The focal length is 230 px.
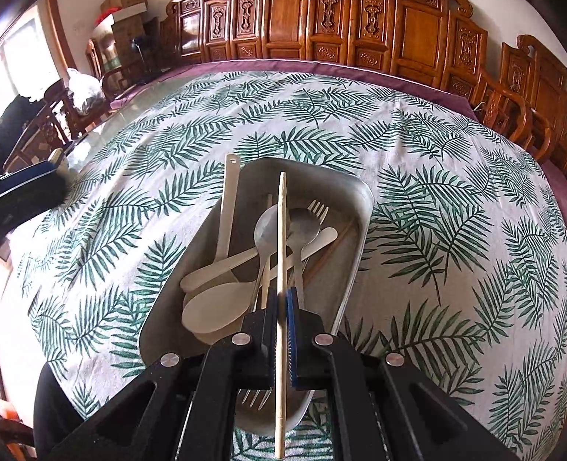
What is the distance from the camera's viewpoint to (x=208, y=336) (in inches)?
5.90

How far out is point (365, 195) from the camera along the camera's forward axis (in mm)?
186

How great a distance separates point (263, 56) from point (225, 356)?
4.735 feet

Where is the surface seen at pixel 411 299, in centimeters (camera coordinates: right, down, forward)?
(11.9, 6.3, 17.9)

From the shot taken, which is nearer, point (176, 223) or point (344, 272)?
point (344, 272)

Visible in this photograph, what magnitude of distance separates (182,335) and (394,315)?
0.180 metres

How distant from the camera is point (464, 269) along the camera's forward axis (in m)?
0.188

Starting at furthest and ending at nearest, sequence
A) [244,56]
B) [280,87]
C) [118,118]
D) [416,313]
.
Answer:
[244,56] > [118,118] > [280,87] > [416,313]

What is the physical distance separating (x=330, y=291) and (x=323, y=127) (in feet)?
0.863

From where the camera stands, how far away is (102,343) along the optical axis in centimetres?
16.5

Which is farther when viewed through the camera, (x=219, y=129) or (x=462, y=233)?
(x=219, y=129)

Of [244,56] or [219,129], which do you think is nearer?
[219,129]

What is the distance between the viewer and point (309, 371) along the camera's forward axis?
0.068 m

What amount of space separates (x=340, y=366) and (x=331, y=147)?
0.970ft

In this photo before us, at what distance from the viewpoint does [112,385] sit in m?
0.141

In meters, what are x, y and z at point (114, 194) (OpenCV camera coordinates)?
(-0.271, -0.061, 0.289)

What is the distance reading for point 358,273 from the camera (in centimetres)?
20.0

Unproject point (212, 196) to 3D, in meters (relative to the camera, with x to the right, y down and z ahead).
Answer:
(-0.086, -0.042, 0.265)

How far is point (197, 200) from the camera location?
264 mm

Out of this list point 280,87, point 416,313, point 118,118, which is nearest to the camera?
point 416,313

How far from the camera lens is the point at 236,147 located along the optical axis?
12.56 inches

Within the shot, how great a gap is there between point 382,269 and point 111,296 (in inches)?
11.53

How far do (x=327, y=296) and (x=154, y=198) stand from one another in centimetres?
25.3
